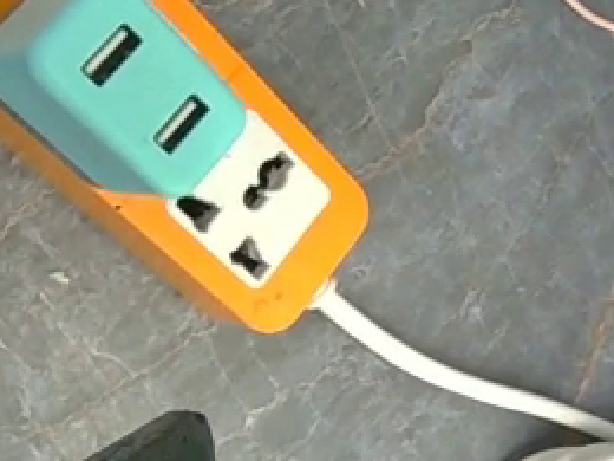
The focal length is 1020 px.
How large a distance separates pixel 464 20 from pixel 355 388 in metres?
0.124

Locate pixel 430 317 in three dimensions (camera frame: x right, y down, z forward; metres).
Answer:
(0.042, 0.029, 0.337)

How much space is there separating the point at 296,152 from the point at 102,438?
92mm

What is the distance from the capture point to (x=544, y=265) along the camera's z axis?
0.361 meters

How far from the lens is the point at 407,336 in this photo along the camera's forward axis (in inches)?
13.16

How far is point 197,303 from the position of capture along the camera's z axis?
0.286m

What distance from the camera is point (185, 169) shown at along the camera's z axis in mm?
210

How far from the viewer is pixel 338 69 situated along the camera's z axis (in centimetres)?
31.2

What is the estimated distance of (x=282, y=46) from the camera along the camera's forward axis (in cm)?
30.2

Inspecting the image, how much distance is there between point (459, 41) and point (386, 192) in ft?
0.185

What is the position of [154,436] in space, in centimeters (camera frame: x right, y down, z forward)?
(-1.9, 2.6, 13.5)

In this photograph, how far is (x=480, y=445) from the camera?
35.4cm

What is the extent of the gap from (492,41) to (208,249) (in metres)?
0.135

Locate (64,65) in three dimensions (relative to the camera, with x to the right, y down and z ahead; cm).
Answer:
(-4.1, -2.9, 19.6)

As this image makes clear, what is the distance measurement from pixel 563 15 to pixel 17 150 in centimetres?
19.1

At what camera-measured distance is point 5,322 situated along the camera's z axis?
0.888 feet

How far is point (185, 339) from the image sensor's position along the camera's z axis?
0.967 feet
